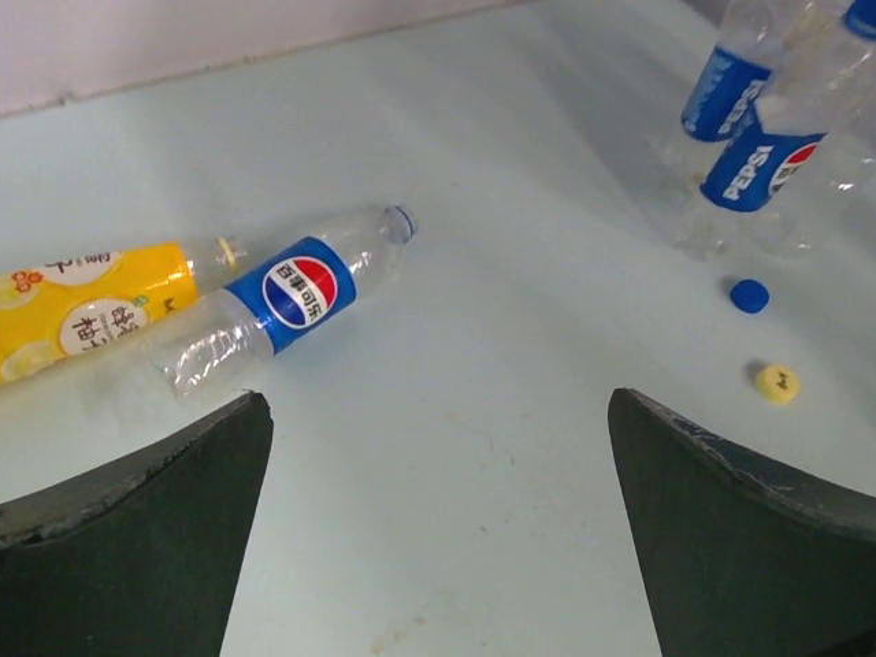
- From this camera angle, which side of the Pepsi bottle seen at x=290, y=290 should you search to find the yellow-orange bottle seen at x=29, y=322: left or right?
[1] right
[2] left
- 2
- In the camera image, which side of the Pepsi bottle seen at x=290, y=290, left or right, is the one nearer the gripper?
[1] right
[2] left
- 1
